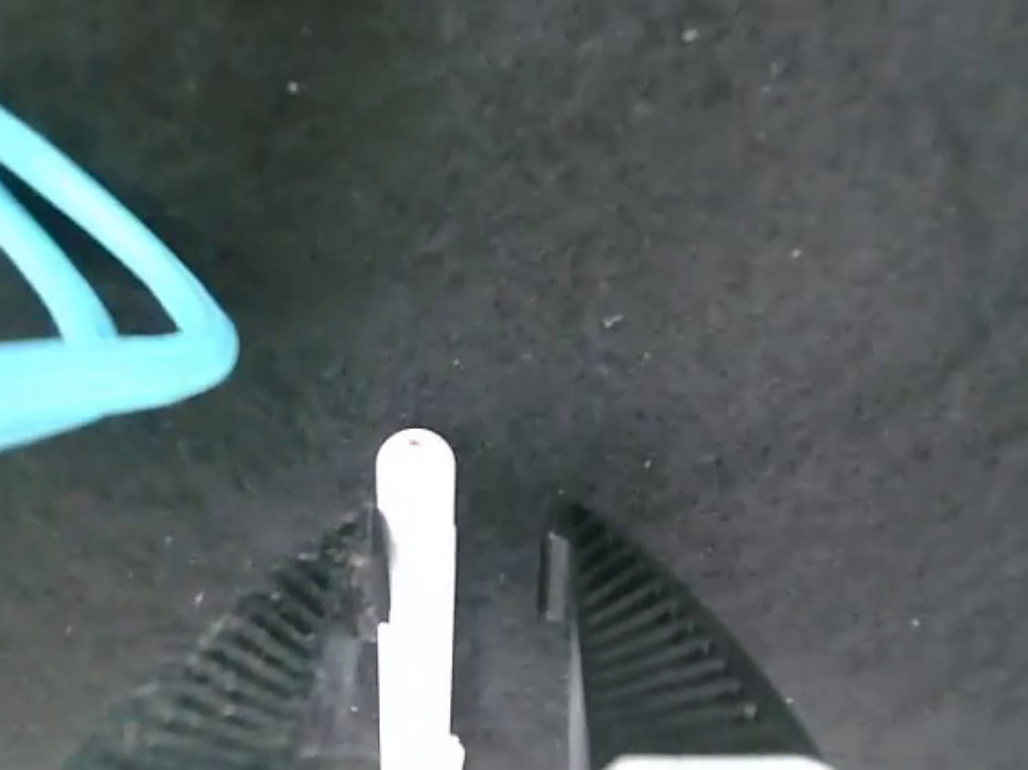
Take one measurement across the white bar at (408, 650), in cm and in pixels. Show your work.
True span ≈ 1.2 cm
Edges: (378, 651), (450, 650)
Span in the image = sqrt((450 - 378)^2 + (651 - 650)^2) = 72 px
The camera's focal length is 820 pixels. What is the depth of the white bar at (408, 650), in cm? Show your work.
Distance from the camera = focal length * true span / span in the image = 820 * 1.2 / 72 = 13.7 cm
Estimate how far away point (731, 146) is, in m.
0.10
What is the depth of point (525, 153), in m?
0.10
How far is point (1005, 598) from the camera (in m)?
0.13
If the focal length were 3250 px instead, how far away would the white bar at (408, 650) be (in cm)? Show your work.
Distance from the camera = focal length * true span / span in the image = 3250 * 1.2 / 72 = 54.2 cm
